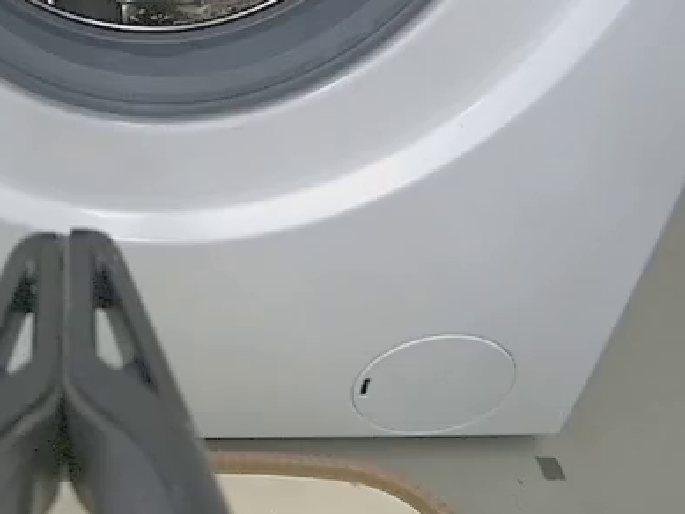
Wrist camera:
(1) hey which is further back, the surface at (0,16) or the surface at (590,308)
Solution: surface at (590,308)
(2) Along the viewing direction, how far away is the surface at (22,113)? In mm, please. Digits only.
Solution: 465
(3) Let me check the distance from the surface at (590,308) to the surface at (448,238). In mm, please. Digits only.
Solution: 125
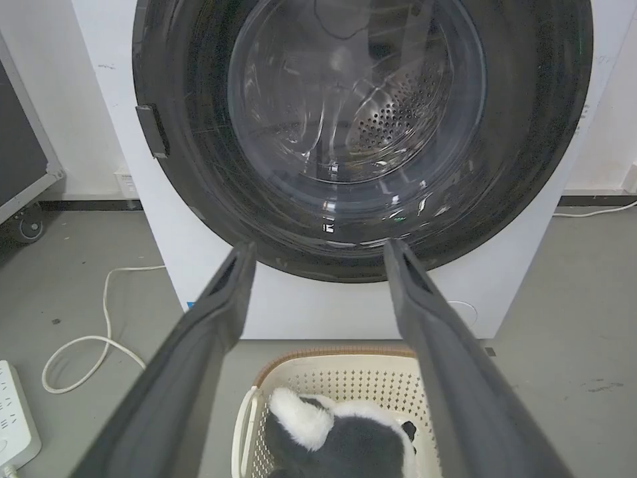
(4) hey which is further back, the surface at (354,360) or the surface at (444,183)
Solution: surface at (354,360)
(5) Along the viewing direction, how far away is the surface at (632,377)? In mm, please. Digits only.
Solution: 584
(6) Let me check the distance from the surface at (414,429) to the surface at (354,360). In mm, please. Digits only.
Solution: 123
